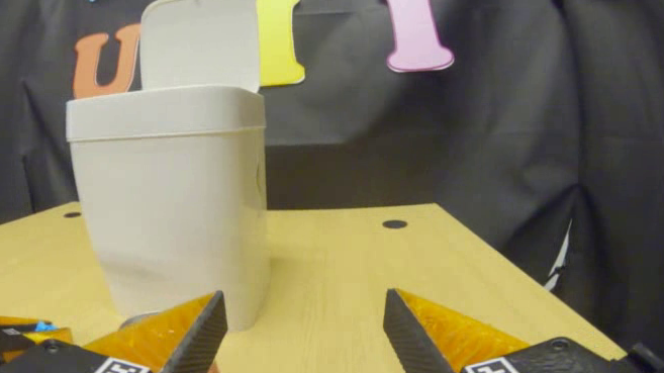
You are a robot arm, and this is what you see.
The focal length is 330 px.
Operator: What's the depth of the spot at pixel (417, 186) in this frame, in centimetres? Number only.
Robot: 81.0
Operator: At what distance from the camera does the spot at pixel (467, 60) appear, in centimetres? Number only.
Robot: 69.7
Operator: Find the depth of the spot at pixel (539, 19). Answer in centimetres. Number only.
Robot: 62.1
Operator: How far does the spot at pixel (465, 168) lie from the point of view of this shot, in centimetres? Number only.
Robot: 77.4
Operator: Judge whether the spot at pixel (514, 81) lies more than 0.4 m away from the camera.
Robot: yes
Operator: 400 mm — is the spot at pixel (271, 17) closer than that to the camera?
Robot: no
